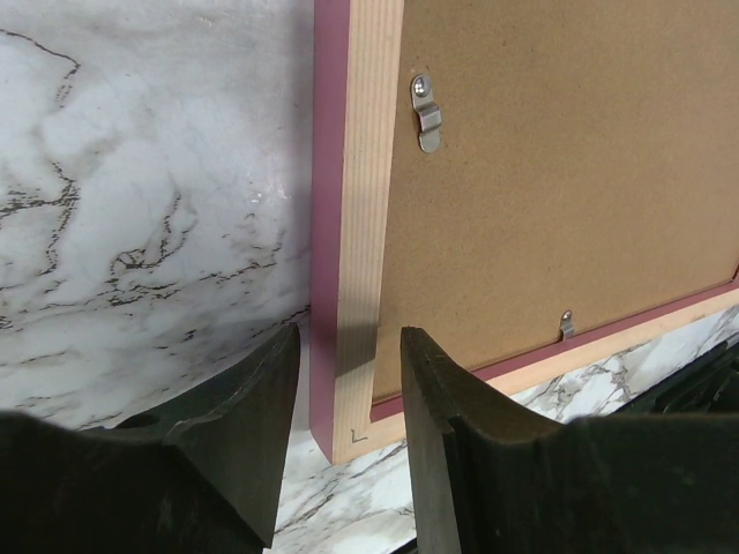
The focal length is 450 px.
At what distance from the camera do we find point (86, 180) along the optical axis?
108mm

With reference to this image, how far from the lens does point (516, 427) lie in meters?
0.069

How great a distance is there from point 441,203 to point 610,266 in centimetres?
11.9

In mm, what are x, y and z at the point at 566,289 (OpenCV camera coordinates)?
(92, 3, 213)

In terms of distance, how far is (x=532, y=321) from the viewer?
21.0 centimetres

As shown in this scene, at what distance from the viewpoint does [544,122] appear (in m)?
0.166

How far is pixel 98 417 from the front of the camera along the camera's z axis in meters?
0.133

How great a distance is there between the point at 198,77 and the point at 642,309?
0.261 metres

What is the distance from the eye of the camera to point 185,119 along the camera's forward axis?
0.114m

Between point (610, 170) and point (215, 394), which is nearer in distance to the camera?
point (215, 394)

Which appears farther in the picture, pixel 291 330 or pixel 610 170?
pixel 610 170

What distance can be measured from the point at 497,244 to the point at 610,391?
0.205 m

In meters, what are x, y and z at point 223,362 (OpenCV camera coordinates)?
(-0.049, 0.026, 0.147)

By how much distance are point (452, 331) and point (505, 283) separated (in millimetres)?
31

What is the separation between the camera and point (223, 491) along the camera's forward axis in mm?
70

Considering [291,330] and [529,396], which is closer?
[291,330]

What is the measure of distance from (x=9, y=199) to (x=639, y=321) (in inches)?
11.11

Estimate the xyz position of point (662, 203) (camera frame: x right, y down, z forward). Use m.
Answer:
(0.148, -0.040, 0.228)

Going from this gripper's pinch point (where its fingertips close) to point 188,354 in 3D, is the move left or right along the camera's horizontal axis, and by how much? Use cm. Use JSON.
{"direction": "left", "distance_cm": 5.1}

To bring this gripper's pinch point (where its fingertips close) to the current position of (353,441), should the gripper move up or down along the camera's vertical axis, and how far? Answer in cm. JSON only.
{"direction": "down", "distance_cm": 3.9}

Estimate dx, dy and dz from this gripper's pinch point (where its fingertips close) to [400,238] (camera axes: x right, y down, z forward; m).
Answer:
(0.016, -0.034, 0.004)

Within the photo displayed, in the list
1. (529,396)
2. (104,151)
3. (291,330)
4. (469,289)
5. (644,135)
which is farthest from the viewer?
(529,396)

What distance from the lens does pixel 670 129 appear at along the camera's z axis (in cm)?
20.9

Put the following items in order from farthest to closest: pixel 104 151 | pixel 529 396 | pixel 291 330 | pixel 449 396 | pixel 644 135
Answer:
pixel 529 396 > pixel 644 135 > pixel 291 330 > pixel 104 151 > pixel 449 396

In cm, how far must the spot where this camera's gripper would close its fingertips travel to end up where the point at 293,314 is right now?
2.2

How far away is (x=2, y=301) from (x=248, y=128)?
0.074 meters

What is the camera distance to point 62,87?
9.9cm
